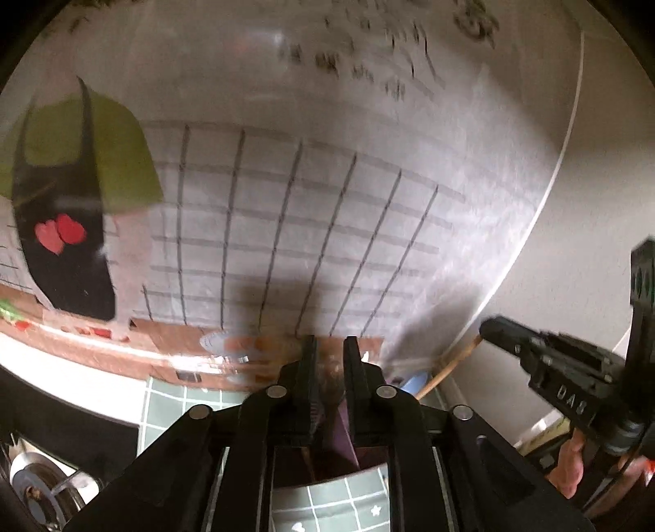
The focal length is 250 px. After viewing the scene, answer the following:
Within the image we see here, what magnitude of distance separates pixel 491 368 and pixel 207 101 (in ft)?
1.44

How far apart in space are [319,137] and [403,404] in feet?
0.54

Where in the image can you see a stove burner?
(36,483)

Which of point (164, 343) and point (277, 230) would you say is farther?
point (164, 343)

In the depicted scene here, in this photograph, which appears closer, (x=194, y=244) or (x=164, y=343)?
(x=194, y=244)

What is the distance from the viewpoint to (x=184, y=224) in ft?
0.56

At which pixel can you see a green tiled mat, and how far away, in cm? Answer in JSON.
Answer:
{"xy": [171, 405], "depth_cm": 24.1}

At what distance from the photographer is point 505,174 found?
200mm

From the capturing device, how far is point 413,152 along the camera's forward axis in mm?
174

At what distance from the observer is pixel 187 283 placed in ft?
0.66

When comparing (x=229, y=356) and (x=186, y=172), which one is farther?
(x=229, y=356)

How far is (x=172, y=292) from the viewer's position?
8.02 inches

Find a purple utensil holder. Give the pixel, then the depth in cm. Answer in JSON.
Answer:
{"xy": [340, 438], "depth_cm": 21.2}

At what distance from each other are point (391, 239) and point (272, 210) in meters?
0.11

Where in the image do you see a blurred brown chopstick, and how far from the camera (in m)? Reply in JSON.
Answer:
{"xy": [448, 370], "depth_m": 0.230}

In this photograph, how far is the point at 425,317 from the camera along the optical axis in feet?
1.01

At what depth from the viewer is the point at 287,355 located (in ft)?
0.96

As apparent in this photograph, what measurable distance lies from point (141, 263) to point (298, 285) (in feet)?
0.49

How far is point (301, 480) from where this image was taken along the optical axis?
0.16 m

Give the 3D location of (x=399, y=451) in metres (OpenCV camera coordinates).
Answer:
(0.017, 0.043, 0.049)

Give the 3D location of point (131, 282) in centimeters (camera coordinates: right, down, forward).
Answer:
(-18.8, 0.6, 18.5)
